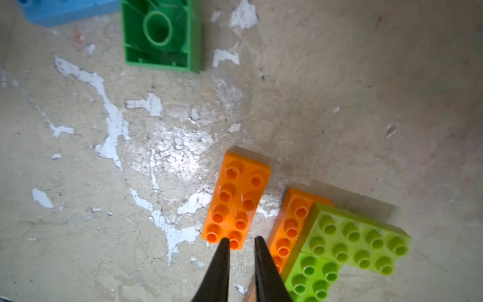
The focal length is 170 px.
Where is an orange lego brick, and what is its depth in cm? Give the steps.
Position in the image: (244, 176)
Edge pixels: (213, 195), (255, 209)
Size in the image = sqrt((255 - 213)**2 + (209 - 195)**2) = 44 px
Actual size ~ 2.9 cm
Distance from the camera = focal length * actual size / size in the image = 170 * 2.9 / 44 = 11.2 cm
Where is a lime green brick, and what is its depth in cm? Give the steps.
Position in the image: (339, 236)
Edge pixels: (305, 225), (403, 255)
Size in the image = sqrt((403 - 305)**2 + (255 - 225)**2) = 102 px
Actual size ~ 6.4 cm
Distance from the camera = focal length * actual size / size in the image = 170 * 6.4 / 102 = 10.7 cm
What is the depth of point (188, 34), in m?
0.08
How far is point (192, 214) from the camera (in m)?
0.13
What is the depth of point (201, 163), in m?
0.12
